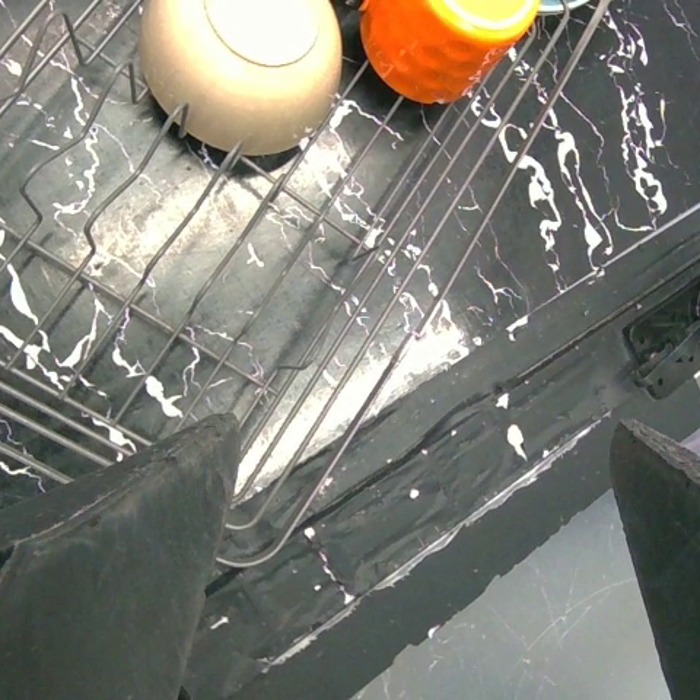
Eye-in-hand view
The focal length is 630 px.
How far forward until the jaws are level with the bowl @ (241, 57)? about 0.237 metres
Is the bowl @ (241, 57) left or right of the robot hand? left
